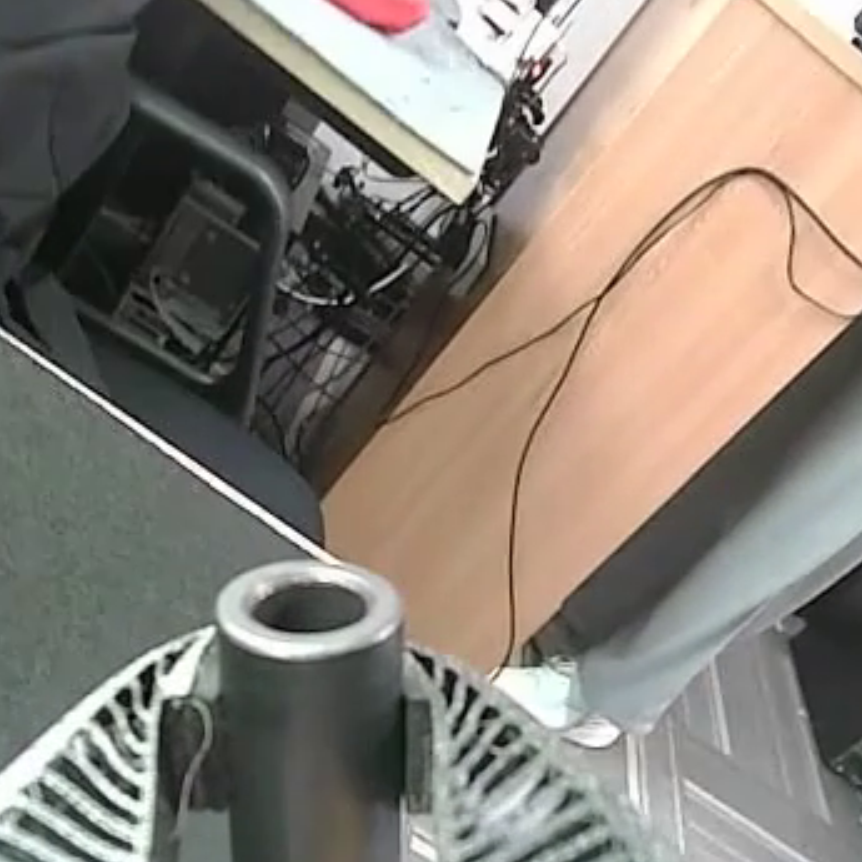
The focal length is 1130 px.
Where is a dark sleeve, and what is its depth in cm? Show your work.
Location: (313, 833)
Opposite edges: (213, 746), (403, 750)
Size in the image = sqrt((403 - 213)**2 + (750 - 746)**2) = 190 px
Actual size ~ 2.0 cm
Depth = focal length * actual size / size in the image = 1130 * 2.0 / 190 = 11.9 cm
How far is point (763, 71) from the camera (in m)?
1.164
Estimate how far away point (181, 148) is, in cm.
84.1
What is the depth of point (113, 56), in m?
0.725
